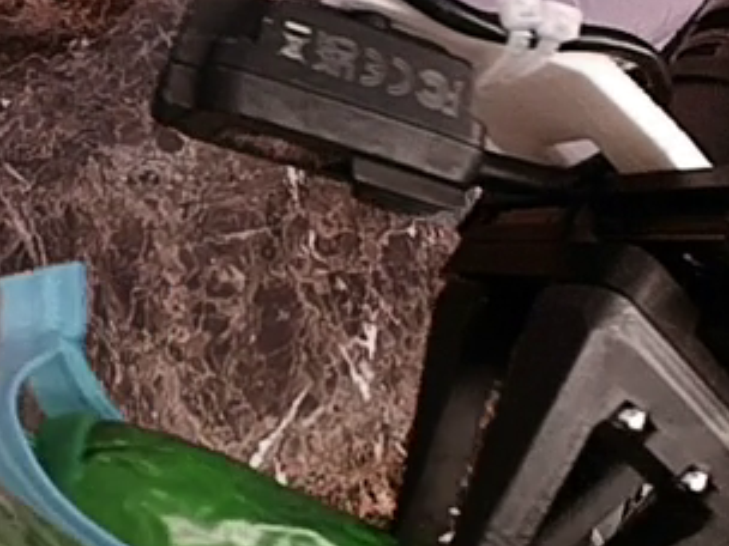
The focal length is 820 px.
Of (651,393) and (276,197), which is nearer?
(651,393)

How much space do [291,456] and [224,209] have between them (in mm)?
111

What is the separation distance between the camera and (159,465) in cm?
12.1

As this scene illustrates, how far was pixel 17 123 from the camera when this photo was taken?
28.6cm

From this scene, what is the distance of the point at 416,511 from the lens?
16.4cm

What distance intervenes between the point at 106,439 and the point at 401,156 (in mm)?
64

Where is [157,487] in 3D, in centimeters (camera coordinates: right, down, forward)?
(-3.1, 3.3, 11.9)

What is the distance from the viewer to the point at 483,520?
13.6 cm

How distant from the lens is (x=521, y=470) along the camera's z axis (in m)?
0.133

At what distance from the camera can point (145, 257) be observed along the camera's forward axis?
0.308 metres

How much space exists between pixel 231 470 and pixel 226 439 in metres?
0.177

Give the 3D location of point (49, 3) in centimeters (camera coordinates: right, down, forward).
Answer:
(-13.4, -11.8, 32.5)

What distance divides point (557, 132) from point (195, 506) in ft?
0.307

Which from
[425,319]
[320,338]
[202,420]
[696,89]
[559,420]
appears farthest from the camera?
[425,319]

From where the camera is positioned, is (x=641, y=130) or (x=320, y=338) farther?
(x=320, y=338)

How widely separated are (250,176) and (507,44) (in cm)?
26.2

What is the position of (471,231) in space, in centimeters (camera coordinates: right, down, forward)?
(2.5, -1.0, 19.3)

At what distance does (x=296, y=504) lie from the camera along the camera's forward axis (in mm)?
135

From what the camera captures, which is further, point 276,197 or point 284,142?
point 276,197

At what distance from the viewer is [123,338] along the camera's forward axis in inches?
11.18

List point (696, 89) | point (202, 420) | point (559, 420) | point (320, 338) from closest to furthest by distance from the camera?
point (559, 420)
point (696, 89)
point (202, 420)
point (320, 338)

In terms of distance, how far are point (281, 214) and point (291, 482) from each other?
13.1cm

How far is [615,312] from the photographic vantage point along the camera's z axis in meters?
0.129
